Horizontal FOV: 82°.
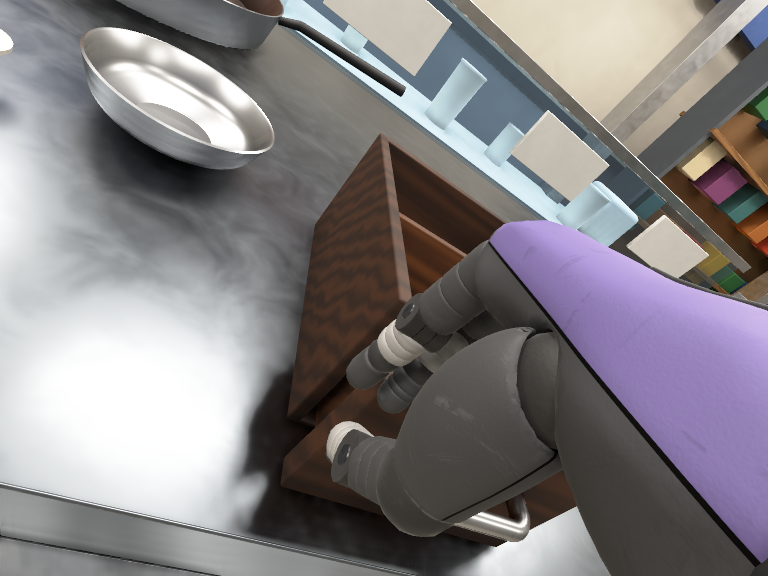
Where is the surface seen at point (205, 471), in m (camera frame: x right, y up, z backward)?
(-0.100, -0.103, -0.246)

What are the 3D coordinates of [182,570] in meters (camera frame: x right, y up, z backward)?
(-0.115, -0.162, -0.252)

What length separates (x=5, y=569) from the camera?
8.26 inches

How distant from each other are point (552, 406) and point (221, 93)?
537mm

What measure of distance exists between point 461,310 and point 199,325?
0.231 metres

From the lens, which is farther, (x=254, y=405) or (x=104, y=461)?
(x=254, y=405)

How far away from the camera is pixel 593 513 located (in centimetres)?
6.3

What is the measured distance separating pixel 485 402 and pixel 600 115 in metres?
3.606

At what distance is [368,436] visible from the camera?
13.9 cm

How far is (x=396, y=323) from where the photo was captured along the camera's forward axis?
159 millimetres

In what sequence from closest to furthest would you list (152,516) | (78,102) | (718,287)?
1. (152,516)
2. (78,102)
3. (718,287)

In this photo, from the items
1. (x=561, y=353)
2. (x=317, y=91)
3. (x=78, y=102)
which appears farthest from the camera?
(x=317, y=91)

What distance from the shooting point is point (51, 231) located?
0.289 m

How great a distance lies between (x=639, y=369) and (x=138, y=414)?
259mm

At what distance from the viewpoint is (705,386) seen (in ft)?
0.178

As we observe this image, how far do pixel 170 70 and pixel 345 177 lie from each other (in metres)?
0.258

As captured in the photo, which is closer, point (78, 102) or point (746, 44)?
point (78, 102)

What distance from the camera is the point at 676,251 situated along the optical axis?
1.451 meters

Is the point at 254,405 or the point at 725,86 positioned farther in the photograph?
the point at 725,86

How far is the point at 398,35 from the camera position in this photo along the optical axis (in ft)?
3.349

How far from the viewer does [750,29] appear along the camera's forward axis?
270.5cm

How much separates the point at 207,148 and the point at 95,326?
19.0 cm

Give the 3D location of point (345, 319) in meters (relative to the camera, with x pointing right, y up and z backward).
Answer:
(-0.026, -0.021, -0.293)
